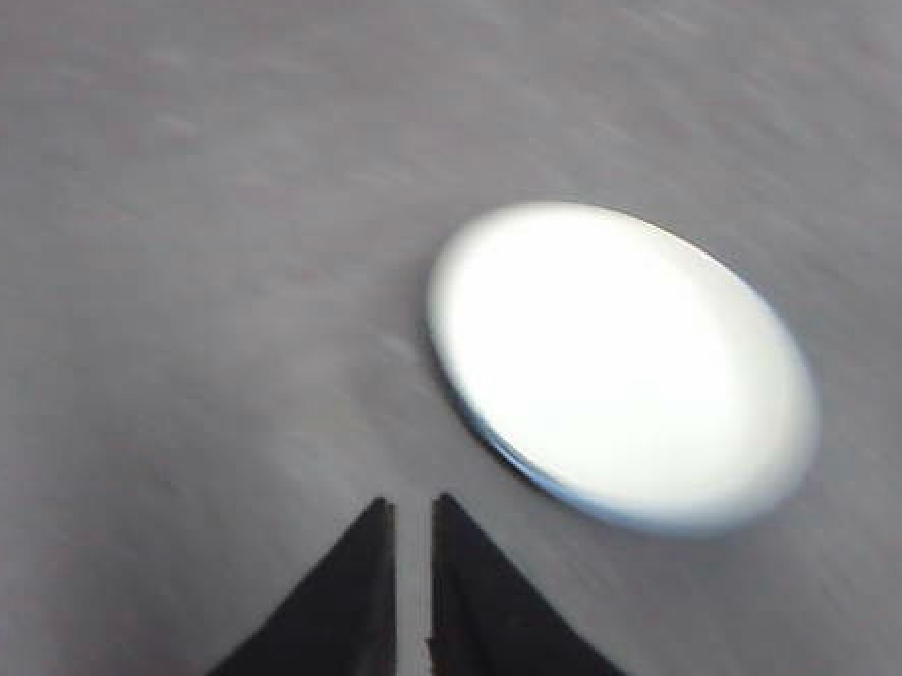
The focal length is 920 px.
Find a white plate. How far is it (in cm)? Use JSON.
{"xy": [619, 357], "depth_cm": 53.8}
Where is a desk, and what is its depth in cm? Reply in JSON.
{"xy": [55, 261], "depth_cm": 55.5}
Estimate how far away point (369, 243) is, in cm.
58.7
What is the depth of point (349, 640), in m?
0.086
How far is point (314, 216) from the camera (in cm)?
59.7
